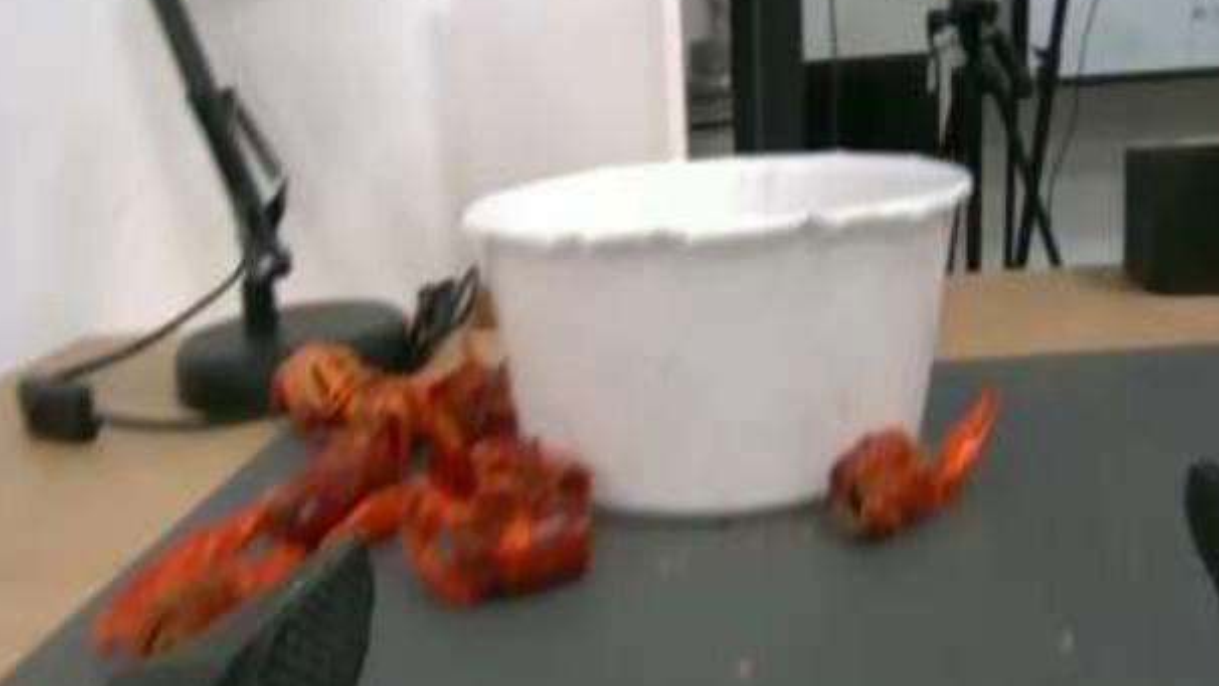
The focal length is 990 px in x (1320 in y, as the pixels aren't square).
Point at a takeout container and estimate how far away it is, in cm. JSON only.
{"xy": [715, 322], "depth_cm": 35.7}
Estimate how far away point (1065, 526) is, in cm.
37.0
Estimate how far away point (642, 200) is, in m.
0.539
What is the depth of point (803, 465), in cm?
38.1
